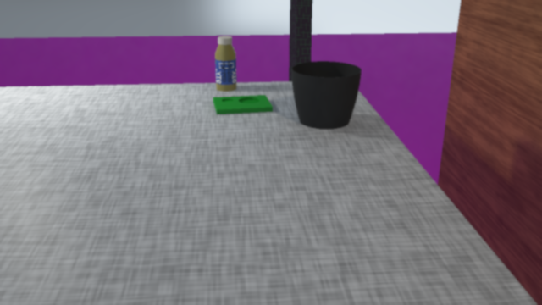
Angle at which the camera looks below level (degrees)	22
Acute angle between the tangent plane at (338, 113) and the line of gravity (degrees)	13
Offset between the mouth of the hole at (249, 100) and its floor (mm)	5
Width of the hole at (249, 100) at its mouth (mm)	43
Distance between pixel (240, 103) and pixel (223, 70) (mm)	137
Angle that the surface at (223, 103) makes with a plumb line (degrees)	87
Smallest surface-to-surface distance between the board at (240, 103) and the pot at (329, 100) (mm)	60
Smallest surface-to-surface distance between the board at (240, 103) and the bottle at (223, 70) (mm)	74
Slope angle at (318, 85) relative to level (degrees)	86
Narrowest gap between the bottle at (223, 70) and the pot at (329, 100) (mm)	213
